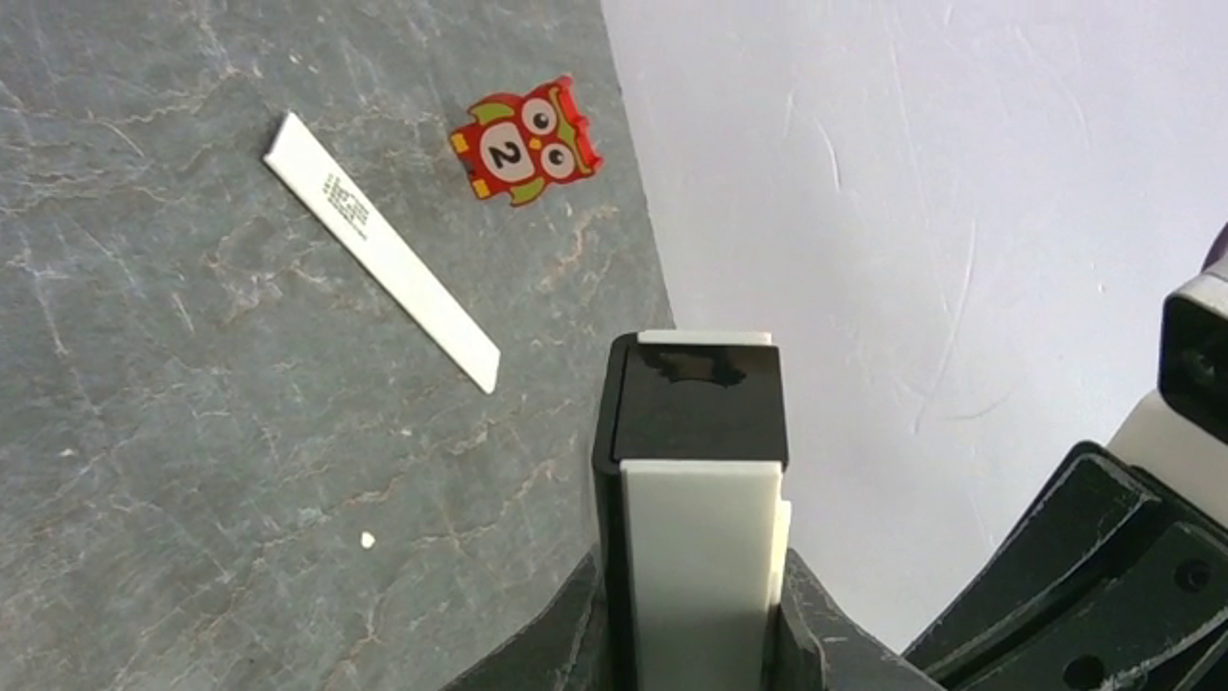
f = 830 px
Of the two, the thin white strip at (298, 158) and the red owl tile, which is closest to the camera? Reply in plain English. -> The thin white strip is nearer.
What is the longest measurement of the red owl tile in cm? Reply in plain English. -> I'd put the red owl tile at 7.0cm.
